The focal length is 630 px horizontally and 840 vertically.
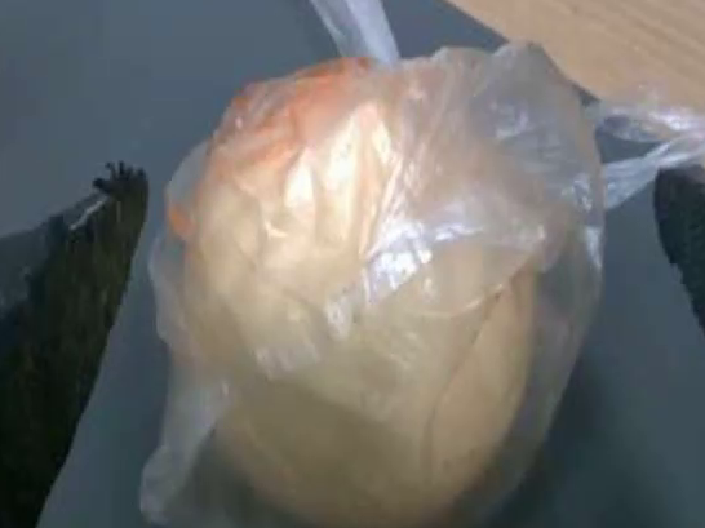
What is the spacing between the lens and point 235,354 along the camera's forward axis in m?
0.104

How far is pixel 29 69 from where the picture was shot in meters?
0.189

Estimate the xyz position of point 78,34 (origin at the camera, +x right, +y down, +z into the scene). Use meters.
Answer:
(-0.089, -0.056, 0.199)

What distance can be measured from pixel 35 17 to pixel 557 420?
18.4 centimetres

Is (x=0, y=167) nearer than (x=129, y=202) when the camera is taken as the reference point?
No

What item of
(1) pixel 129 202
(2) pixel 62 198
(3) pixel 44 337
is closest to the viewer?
(3) pixel 44 337

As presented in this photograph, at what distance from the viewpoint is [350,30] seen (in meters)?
0.198

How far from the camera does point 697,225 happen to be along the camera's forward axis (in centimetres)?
11.1

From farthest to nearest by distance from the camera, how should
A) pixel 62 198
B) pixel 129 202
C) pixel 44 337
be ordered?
pixel 62 198 → pixel 129 202 → pixel 44 337

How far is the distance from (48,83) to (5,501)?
132mm

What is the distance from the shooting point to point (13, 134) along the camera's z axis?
17.5 cm

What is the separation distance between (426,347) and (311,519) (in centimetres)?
3.1

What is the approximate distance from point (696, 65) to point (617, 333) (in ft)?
0.308

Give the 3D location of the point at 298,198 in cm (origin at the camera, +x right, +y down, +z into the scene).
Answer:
(-0.9, -0.8, 10.3)

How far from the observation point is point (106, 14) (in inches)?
8.03

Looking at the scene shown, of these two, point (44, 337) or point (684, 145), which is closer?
point (44, 337)

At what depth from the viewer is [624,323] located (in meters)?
0.146

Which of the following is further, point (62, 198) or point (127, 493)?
point (62, 198)

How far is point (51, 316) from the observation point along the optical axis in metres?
0.091

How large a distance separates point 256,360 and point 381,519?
1.15 inches

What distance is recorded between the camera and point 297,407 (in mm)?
103

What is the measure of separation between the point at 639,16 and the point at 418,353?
161 mm

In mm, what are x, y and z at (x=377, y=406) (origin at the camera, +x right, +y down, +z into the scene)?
(4, 17, 101)
